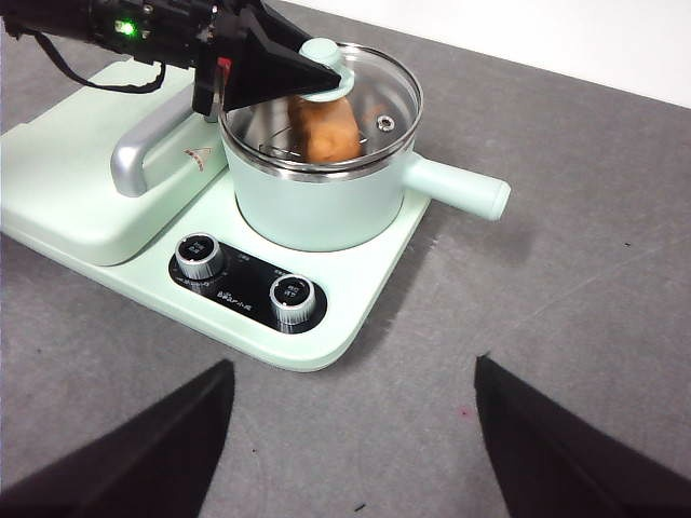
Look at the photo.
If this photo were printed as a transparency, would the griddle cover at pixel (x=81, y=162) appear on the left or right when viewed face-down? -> right
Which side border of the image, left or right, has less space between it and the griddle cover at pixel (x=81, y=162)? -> left
